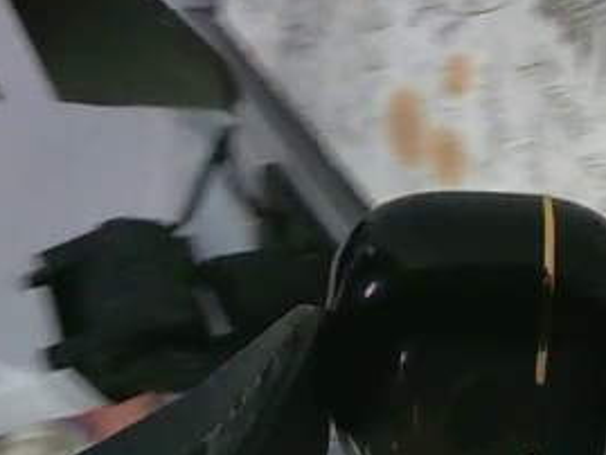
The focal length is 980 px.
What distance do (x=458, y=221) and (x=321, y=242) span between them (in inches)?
17.56

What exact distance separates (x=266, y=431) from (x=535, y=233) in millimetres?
43

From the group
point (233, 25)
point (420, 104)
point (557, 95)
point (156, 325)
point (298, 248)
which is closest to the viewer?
point (557, 95)

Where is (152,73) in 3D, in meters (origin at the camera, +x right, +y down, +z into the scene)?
(-0.038, -0.041, 0.268)

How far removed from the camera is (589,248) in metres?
0.124

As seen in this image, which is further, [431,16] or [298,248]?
[298,248]

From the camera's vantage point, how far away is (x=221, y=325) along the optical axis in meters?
0.526

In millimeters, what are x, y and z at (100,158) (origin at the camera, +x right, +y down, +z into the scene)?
(-163, -58, 853)

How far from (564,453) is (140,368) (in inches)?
15.25

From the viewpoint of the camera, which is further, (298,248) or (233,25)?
(233,25)

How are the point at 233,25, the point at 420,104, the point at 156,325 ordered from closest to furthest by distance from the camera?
1. the point at 420,104
2. the point at 156,325
3. the point at 233,25

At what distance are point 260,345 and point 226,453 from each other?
3.4cm

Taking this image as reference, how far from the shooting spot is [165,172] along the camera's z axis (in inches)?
34.61

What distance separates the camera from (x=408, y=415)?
0.131 meters

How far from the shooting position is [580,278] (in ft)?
0.400

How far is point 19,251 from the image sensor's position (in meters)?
0.877

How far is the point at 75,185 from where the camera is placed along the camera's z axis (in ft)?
2.817

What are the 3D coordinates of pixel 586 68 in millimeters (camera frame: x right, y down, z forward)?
(105, -59, 347)

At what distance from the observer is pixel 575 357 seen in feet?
0.409

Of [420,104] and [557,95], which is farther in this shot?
[420,104]

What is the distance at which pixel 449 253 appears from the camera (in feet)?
0.406

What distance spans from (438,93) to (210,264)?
0.173 metres

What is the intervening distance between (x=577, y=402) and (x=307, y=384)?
37 millimetres
